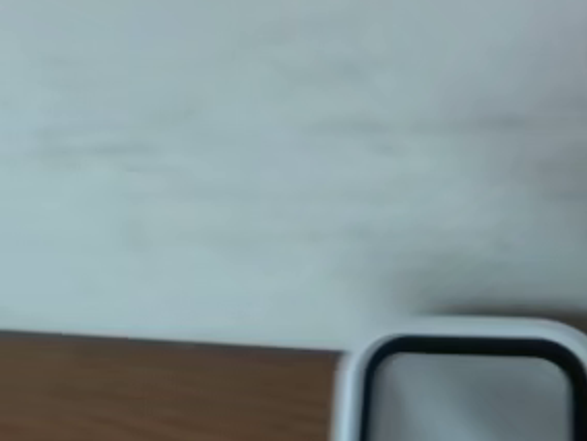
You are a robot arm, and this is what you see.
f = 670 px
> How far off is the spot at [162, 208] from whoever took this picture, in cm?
About 27.7 cm.
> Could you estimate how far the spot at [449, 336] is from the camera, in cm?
About 22.4 cm.
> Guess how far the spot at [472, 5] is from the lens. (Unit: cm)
About 18.2 cm.
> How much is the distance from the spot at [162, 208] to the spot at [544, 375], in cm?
About 15.8 cm.
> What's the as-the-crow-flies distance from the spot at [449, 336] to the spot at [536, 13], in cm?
About 10.2 cm.
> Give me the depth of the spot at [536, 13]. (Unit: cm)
About 18.0 cm.
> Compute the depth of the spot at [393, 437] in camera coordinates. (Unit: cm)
About 20.9 cm.
